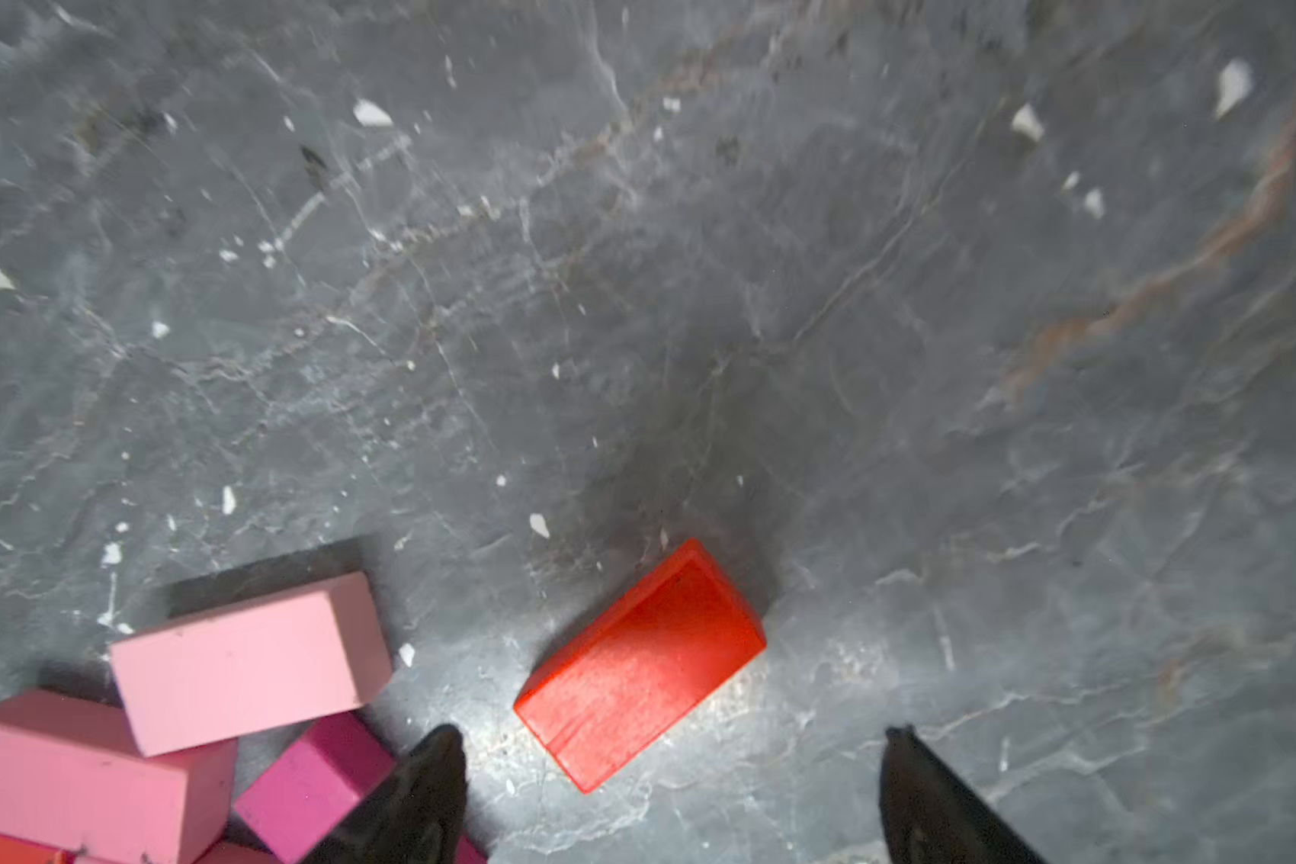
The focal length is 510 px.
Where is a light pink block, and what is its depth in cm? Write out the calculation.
Pixel: (282, 659)
Opposite edges: (236, 604), (268, 728)
Span in the image = √((268 - 236)² + (728 - 604)²) = 128 px
True span ≈ 3.1 cm
Depth = focal length · true span / span in the image = 510 · 3.1 / 128 = 12.4 cm
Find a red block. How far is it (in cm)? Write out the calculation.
Pixel: (678, 634)
Opposite edges: (545, 747), (734, 587)
Span in the image = √((734 - 545)² + (747 - 587)²) = 248 px
True span ≈ 5.9 cm
Depth = focal length · true span / span in the image = 510 · 5.9 / 248 = 12.1 cm
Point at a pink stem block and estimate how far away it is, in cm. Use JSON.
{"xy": [322, 776], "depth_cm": 13.0}
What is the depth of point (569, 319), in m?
0.130
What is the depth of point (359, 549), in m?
0.139
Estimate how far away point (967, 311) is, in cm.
12.7
